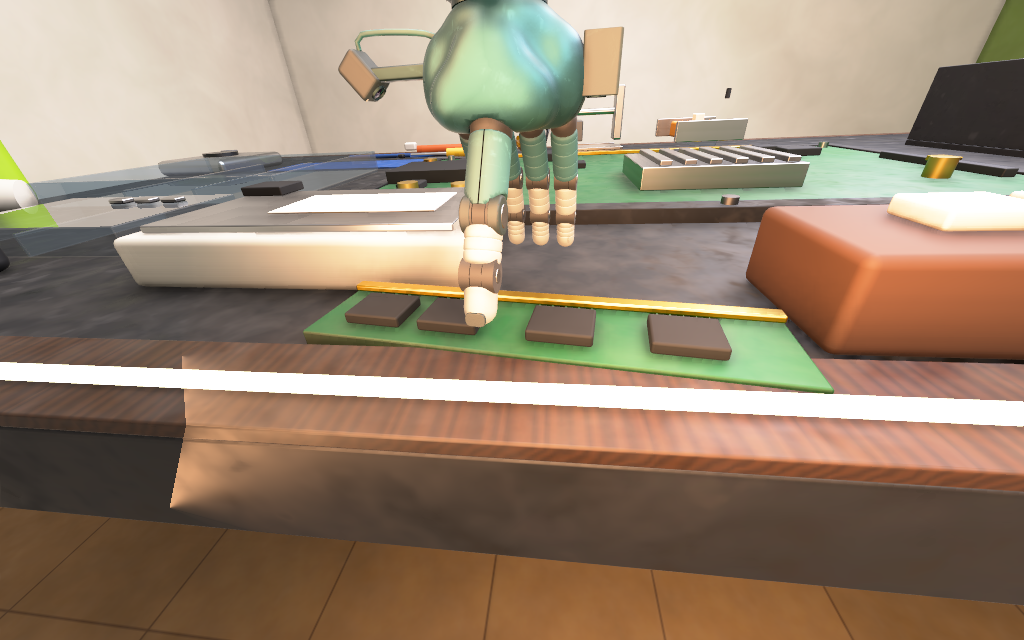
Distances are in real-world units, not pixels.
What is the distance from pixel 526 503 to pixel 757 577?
0.462ft

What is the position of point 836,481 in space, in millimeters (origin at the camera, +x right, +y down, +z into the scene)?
(146, 73, 164)

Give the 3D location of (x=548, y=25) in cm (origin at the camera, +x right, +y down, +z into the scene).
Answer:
(1.9, -15.4, 19.0)

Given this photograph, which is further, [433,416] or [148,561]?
[148,561]

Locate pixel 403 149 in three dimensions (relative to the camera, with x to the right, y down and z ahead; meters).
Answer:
(-0.849, -1.335, 2.852)

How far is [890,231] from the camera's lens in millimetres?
241

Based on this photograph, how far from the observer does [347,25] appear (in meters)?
2.491

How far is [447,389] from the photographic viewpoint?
0.203m

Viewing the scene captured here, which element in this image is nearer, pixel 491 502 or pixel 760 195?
pixel 491 502

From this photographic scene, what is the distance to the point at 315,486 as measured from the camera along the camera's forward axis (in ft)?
0.695

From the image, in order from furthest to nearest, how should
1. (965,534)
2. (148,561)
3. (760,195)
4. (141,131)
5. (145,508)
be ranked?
(141,131) → (148,561) → (760,195) → (145,508) → (965,534)

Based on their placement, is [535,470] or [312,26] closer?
[535,470]

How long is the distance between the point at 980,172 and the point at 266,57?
11.281 ft

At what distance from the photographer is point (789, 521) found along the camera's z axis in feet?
0.592

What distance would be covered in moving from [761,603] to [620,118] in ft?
3.873

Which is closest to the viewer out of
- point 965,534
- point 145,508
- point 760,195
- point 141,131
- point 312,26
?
point 965,534

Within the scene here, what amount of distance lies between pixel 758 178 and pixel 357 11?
297.7 cm

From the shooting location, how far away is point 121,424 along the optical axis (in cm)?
20.3

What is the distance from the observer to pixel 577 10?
2316mm

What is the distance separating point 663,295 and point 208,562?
1.179 metres

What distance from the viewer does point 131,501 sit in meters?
0.245

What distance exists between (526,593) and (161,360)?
819 mm

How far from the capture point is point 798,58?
2312 millimetres
